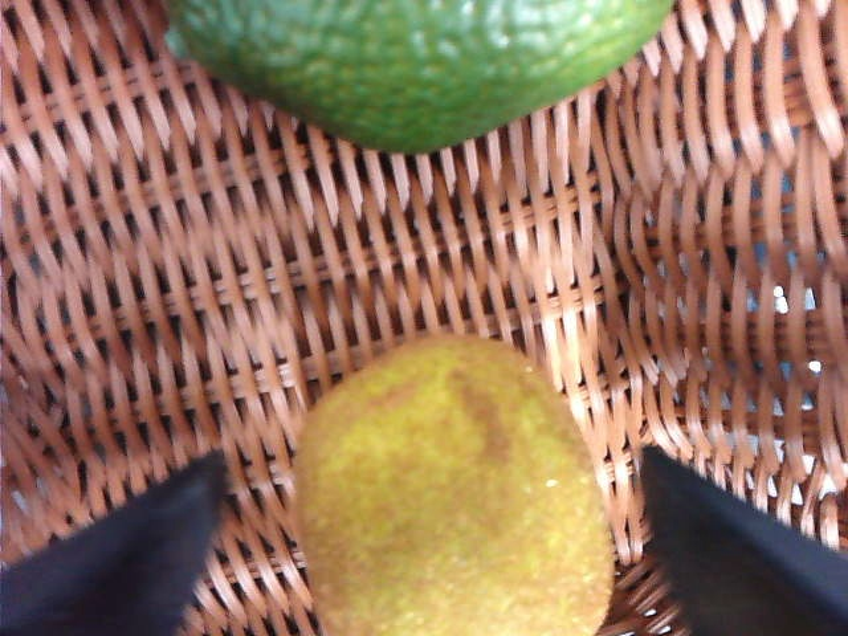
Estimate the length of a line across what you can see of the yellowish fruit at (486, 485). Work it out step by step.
Actual size ≈ 5.3 cm
Edges: (296, 485), (596, 485)
Size in the image = 596 - 296 = 300 px
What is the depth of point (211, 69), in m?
0.095
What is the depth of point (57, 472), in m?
0.134
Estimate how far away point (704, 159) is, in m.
0.112
